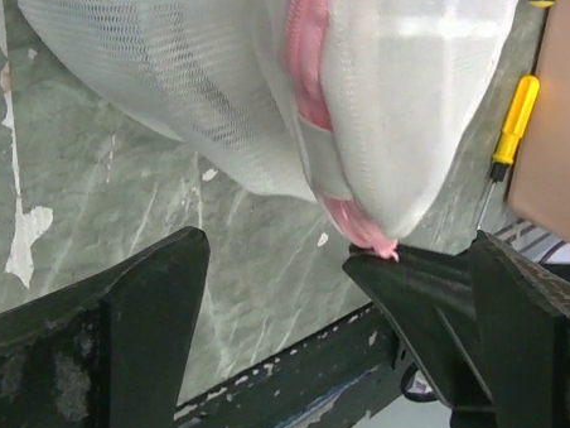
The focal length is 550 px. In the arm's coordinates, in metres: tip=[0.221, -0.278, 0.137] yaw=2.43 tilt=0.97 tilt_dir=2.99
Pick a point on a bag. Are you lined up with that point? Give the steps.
Bag: at (318, 29)
Going straight down, the gripper lands at: (108, 136)
Error right in the image ≈ -0.002 m
Error up in the image ≈ 0.055 m
Image right, in the arm's axes = (cos(yaw), sin(yaw)) = (cos(2.43), sin(2.43)) = (-0.757, 0.653)
Image up, in the arm's axes = (-sin(yaw), cos(yaw)) = (-0.653, -0.757)
Move = error right × image right + error up × image up = -0.002 × (-0.757, 0.653) + 0.055 × (-0.653, -0.757) = (-0.034, -0.043) m
New position = tip + move = (0.221, -0.278) + (-0.034, -0.043) = (0.187, -0.321) m
Distance to move = √((-0.034)² + (-0.043)²) = 0.055 m
Lined up (within 0.02 m)? 0.055 ≥ 0.02, so no
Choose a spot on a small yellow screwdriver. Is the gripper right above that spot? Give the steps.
Small yellow screwdriver: at (518, 115)
Going straight down, the gripper lands at: (108, 136)
Error right in the image ≈ 0.359 m
Error up in the image ≈ -0.078 m (measured parallel to the ground, though from here the point appears above the landing spot)
Image right, in the arm's axes = (cos(yaw), sin(yaw)) = (cos(2.43), sin(2.43)) = (-0.757, 0.653)
Image up, in the arm's axes = (-sin(yaw), cos(yaw)) = (-0.653, -0.757)
Move = error right × image right + error up × image up = 0.359 × (-0.757, 0.653) + (-0.078) × (-0.653, -0.757) = (-0.221, 0.293) m
New position = tip + move = (0.221, -0.278) + (-0.221, 0.293) = (0.000, 0.015) m
Distance to move = √((-0.221)² + 0.293²) = 0.367 m
Lined up (within 0.02 m)? 0.367 ≥ 0.02, so no
